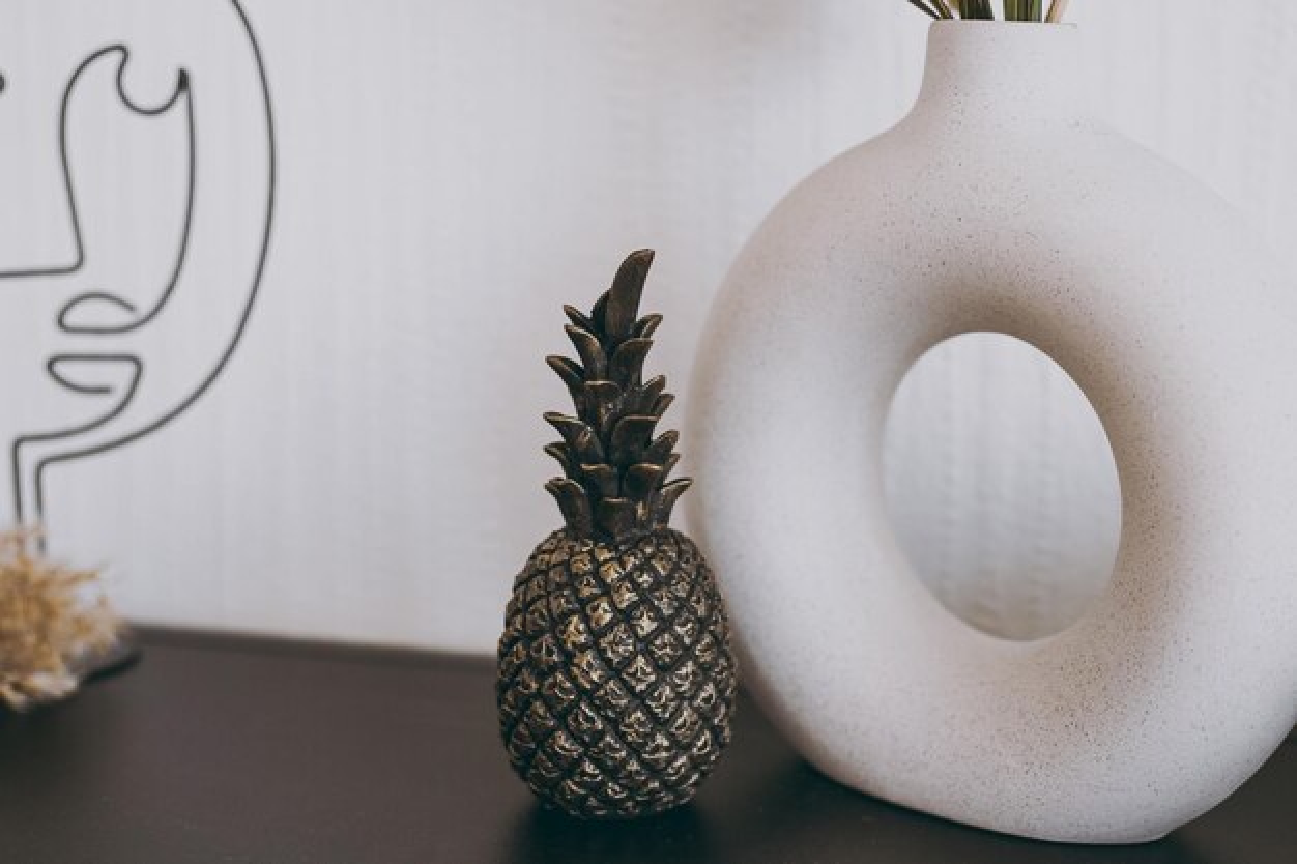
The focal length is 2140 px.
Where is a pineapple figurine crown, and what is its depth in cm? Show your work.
Position in the image: (614, 419)
Endpoints: (614, 541), (626, 257)
Apparent span = √((626 − 614)² + (541 − 257)²) = 284 px
Real span ≈ 8.3 cm
Distance from the camera = focal length × real span ÷ apparent span = 2140 × 8.3 ÷ 284 = 62.5 cm
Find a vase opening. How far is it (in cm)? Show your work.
Position in the image: (1001, 485)
Endpoints: (956, 336), (1047, 635)
Apparent span = √((1047 − 956)² + (635 − 336)²) = 313 px
Real span ≈ 10.7 cm
Distance from the camera = focal length × real span ÷ apparent span = 2140 × 10.7 ÷ 313 = 73.2 cm
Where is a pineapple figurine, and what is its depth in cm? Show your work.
Position in the image: (616, 595)
Endpoints: (616, 815), (624, 264)
Apparent span = √((624 − 616)² + (815 − 264)²) = 551 px
Real span ≈ 16.0 cm
Distance from the camera = focal length × real span ÷ apparent span = 2140 × 16.0 ÷ 551 = 62.1 cm
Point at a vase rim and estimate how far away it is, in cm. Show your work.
Position in the image: (1003, 75)
Endpoints: (925, 71), (1084, 77)
Apparent span = √((1084 − 925)² + (77 − 71)²) = 159 px
Real span ≈ 4.6 cm
Distance from the camera = focal length × real span ÷ apparent span = 2140 × 4.6 ÷ 159 = 61.9 cm
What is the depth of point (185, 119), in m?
0.82
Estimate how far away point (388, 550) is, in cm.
81.8
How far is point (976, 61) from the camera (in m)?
0.62
